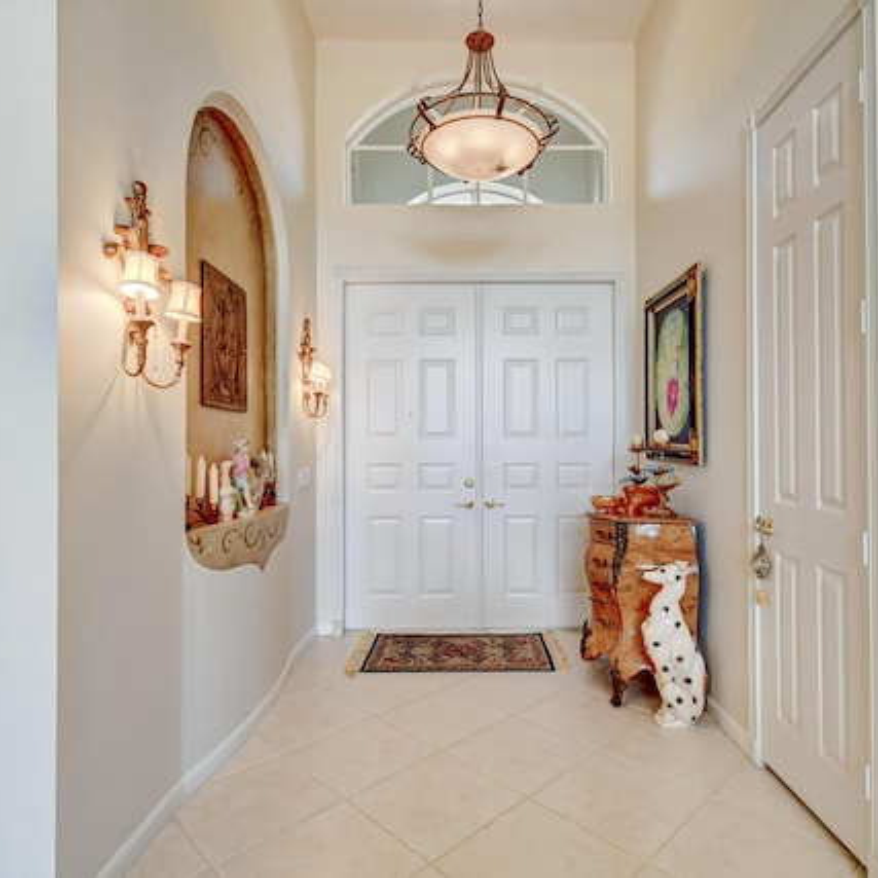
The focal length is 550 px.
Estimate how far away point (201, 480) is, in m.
2.313
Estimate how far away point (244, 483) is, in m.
2.480
